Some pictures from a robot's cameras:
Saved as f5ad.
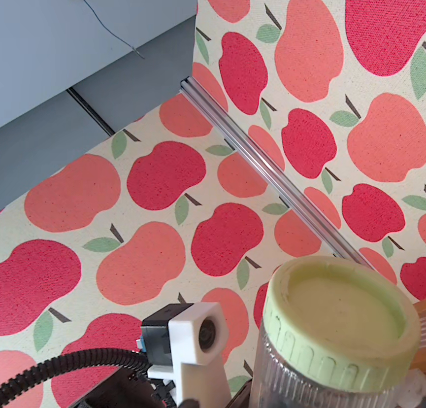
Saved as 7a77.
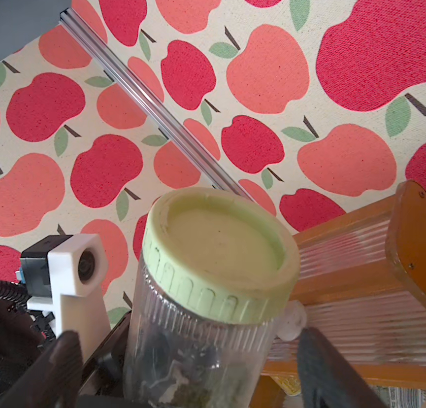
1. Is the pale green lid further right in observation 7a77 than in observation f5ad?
no
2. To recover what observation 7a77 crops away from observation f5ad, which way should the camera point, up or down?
up
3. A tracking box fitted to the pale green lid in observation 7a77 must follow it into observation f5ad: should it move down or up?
down
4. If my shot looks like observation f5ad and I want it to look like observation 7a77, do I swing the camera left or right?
right
